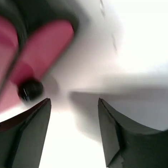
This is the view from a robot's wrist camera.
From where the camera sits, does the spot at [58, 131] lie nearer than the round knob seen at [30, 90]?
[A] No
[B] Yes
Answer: [A] No
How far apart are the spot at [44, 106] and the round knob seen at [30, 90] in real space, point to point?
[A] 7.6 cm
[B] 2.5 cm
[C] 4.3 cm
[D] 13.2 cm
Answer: [C] 4.3 cm
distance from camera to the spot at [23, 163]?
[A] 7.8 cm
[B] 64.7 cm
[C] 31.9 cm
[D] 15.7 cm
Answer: [A] 7.8 cm
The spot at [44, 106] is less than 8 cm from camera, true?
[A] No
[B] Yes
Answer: [A] No
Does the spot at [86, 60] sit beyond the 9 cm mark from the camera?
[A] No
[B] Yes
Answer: [B] Yes
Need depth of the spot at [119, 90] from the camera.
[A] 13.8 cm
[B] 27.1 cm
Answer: [A] 13.8 cm
